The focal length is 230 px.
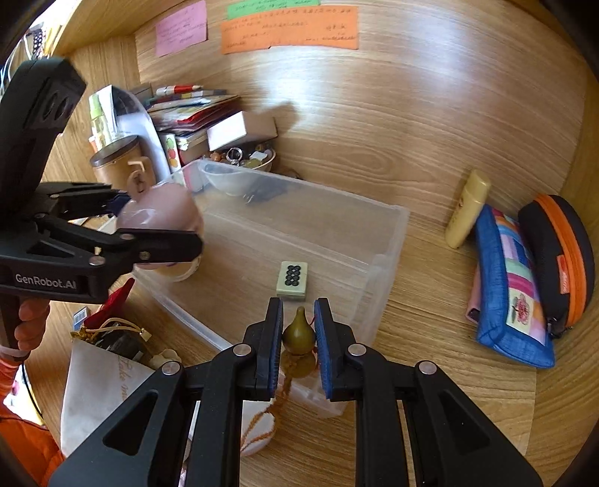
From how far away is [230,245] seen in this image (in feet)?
0.85

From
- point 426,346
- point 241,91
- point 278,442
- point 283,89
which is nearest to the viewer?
point 278,442

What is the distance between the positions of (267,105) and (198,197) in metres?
0.17

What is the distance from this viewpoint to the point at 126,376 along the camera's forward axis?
110 mm

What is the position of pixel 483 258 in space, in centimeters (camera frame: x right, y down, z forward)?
(18.9, 0.9, 17.7)

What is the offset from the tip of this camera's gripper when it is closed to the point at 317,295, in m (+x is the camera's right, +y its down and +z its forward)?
(0.019, 0.006, 0.082)

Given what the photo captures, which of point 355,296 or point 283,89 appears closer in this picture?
point 355,296

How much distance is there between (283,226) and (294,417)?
193mm

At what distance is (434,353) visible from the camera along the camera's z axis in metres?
0.16

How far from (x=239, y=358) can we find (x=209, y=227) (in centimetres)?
23.7

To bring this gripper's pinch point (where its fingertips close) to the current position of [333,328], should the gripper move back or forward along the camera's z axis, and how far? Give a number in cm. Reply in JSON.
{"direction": "back", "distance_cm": 3.9}

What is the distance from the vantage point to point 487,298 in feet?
0.47

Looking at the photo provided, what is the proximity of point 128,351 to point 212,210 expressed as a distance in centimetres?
21.8

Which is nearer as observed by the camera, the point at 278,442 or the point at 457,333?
the point at 278,442

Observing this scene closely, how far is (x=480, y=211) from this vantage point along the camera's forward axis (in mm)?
199

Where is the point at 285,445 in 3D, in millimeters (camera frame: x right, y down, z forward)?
(-7, 139, 120)

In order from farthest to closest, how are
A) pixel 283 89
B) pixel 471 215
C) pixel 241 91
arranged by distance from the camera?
pixel 241 91
pixel 283 89
pixel 471 215

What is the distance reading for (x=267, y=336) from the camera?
0.09 metres

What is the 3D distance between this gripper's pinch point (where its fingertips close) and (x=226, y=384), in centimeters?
7.4

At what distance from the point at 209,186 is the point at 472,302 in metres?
0.35

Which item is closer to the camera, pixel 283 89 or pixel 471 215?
pixel 471 215

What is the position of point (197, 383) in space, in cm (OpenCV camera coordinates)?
(-3.2, 4.4, 6.2)

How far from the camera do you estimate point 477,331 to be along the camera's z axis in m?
0.14

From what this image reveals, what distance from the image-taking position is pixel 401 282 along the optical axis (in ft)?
0.72

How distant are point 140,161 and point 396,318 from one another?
363 millimetres

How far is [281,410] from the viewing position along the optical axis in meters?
0.14

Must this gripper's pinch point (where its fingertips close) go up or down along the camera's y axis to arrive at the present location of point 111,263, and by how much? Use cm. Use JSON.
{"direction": "up", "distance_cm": 3.0}
